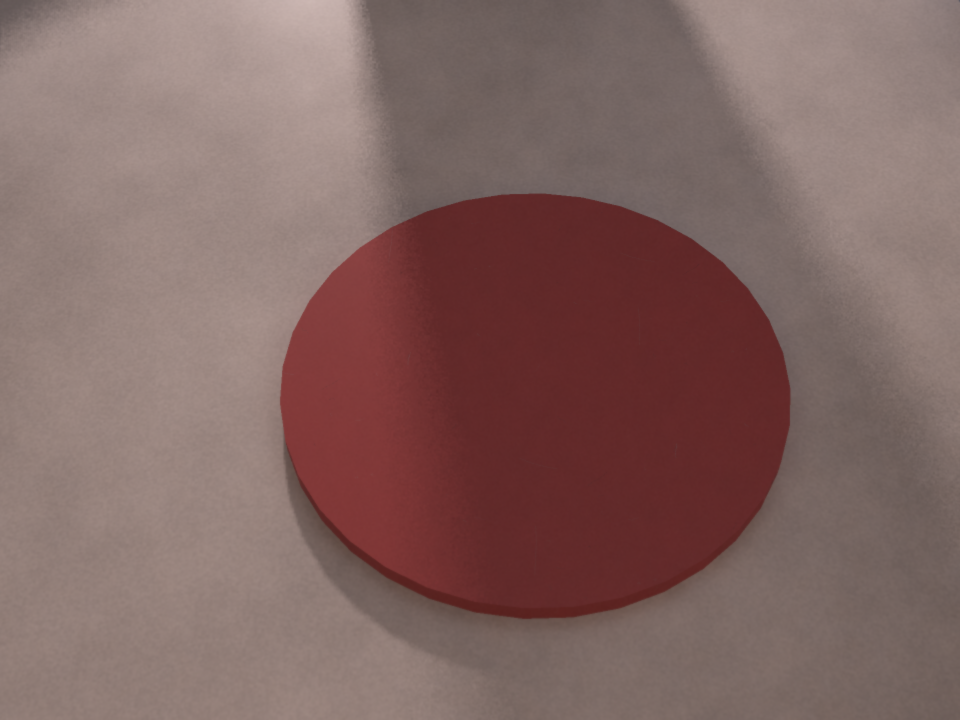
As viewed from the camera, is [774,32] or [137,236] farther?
[774,32]

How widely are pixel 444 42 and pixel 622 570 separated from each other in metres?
0.14

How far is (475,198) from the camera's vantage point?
28.7 cm

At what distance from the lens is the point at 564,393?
25.1 centimetres

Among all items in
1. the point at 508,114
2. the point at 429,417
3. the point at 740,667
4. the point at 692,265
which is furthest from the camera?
the point at 508,114

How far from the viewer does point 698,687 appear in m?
0.22

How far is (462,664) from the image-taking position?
0.733ft

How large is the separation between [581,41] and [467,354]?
99 mm

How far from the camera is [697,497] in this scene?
238mm

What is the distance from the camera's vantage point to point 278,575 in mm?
234

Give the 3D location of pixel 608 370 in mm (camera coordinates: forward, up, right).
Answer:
(254, -2, 24)

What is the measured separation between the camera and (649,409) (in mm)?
249

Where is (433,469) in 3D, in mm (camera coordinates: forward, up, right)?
(242, -20, -8)

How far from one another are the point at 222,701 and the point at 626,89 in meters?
0.16

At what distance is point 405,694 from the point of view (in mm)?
220

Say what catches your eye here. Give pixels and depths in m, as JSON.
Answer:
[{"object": "coaster", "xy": [535, 405], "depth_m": 0.250}]

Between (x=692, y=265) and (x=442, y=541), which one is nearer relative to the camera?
(x=442, y=541)

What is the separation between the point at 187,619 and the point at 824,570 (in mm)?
109
